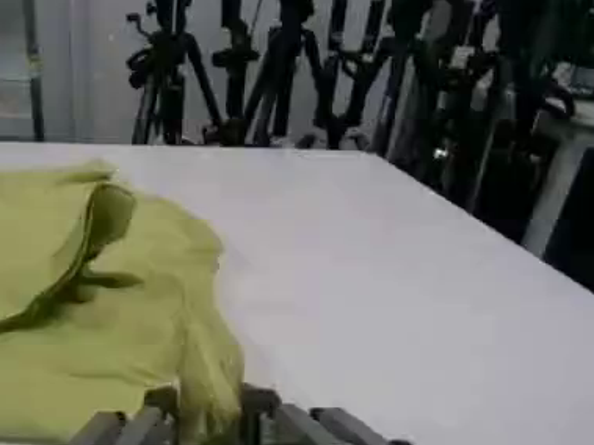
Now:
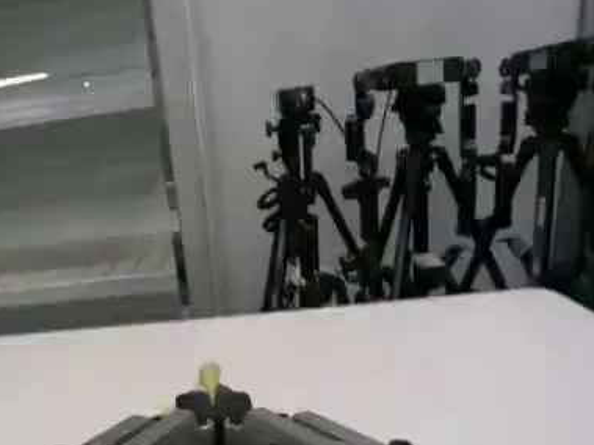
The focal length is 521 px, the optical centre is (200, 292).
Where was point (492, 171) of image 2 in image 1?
[353, 68]
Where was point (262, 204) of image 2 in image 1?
[131, 64]
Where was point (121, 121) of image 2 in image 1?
out of view
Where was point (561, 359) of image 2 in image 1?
[369, 197]
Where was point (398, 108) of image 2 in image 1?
out of view
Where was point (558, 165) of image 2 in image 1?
[406, 68]
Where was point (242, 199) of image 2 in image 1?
[109, 58]
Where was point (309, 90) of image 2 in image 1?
out of view
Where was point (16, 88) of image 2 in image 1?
out of view
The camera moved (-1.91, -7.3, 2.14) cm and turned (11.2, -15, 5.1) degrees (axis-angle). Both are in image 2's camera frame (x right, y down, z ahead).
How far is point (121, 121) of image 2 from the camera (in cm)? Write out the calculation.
In image 1: out of view, so can't triangulate
Estimated depth ≈ 136.5 cm
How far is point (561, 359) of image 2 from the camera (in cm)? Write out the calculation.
In image 1: (369, 197)
Lens distortion: small
Without the rotation = (369, 197) rotated by (-11.2, 15, -5.1) degrees = (526, 272)
Parallax in y = 272 - 359 = -87 px
Pixels from centre = 272 - 292 = -20 px
Depth = (focal length * move down - pixels from centre * move ahead) / parallax = (521 * (-7.3) - (-20) * 2.14) / (-87) = (-3803.3 - (-42.8)) / (-87) = -3760.5 / (-87) = 43.2 cm
